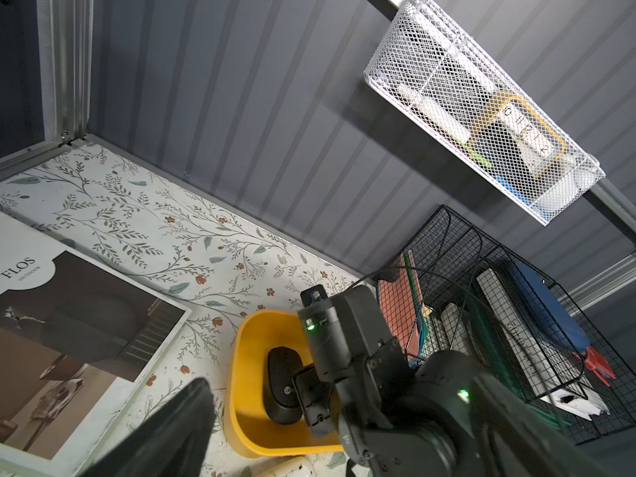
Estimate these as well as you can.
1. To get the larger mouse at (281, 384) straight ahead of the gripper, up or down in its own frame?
down
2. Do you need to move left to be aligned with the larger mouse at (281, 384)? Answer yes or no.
yes
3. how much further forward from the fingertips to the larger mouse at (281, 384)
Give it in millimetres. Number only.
177
